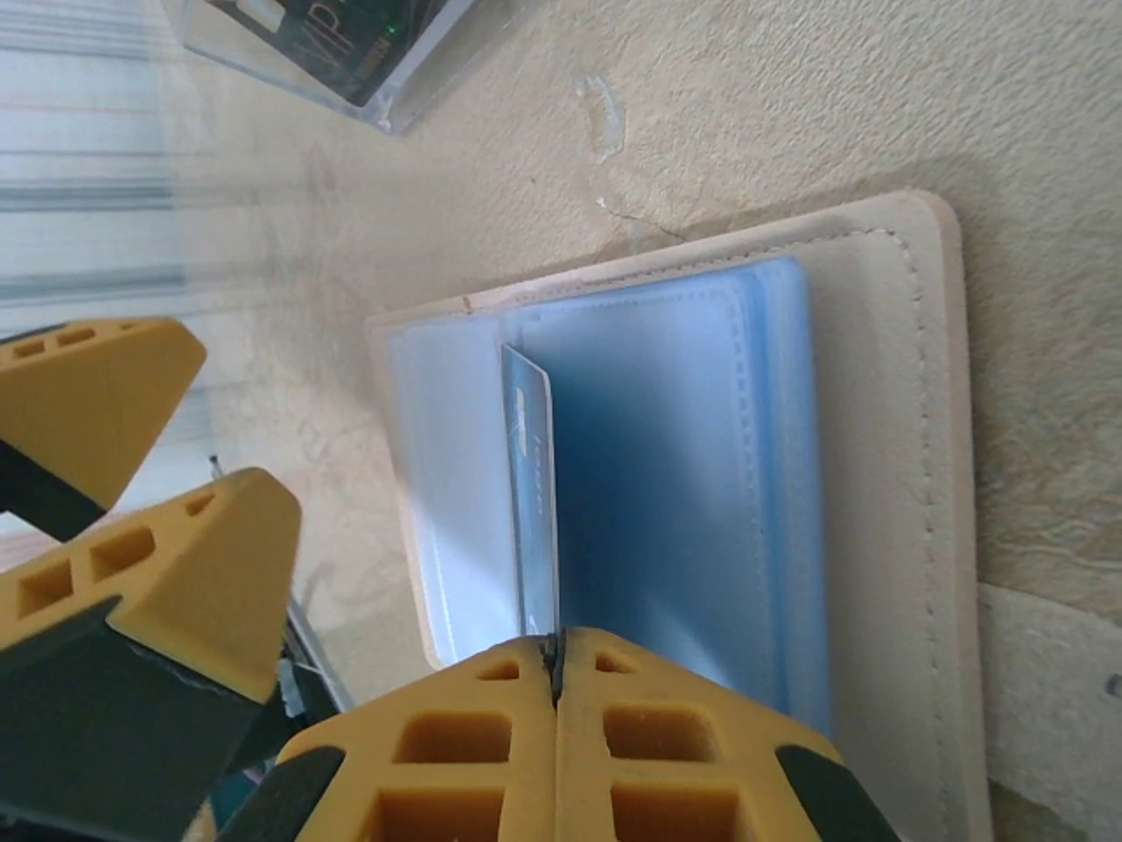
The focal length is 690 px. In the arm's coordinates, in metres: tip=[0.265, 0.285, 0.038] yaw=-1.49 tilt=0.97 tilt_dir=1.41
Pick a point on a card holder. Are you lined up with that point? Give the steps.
Card holder: at (684, 456)
Spot straight below the gripper: (682, 614)
Offset right in the image ≈ -0.002 m
Offset up in the image ≈ 0.025 m
Image right, in the arm's axes = (cos(yaw), sin(yaw)) = (cos(-1.49), sin(-1.49)) = (0.081, -0.997)
Image up, in the arm's axes = (-sin(yaw), cos(yaw)) = (0.997, 0.081)
Move = offset right · image right + offset up · image up = -0.002 · (0.081, -0.997) + 0.025 · (0.997, 0.081) = (0.025, 0.004) m
New position = tip + move = (0.265, 0.285) + (0.025, 0.004) = (0.290, 0.289) m
Distance to move = √(0.025² + 0.004²) = 0.025 m
Lined up (within 0.02 m)? 0.025 ≥ 0.02, so no
